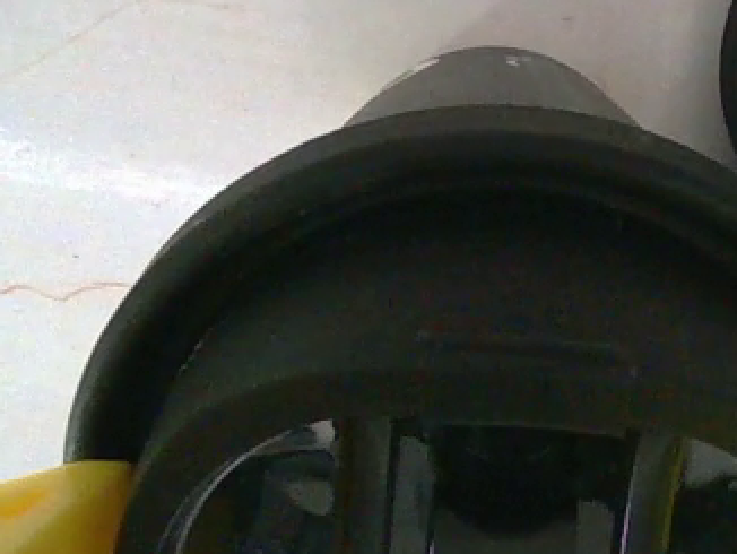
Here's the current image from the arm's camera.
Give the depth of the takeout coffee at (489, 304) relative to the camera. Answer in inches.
around 2.8 inches
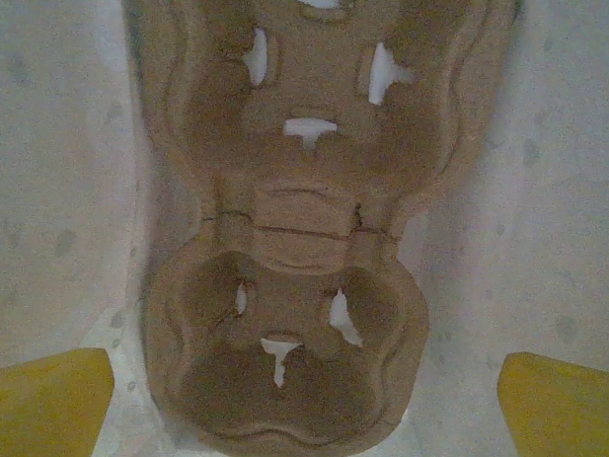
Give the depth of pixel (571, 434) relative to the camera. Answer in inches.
around 2.8 inches
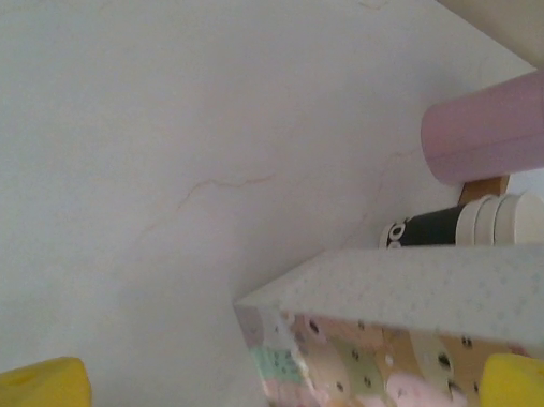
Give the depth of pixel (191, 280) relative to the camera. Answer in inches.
around 12.1 inches
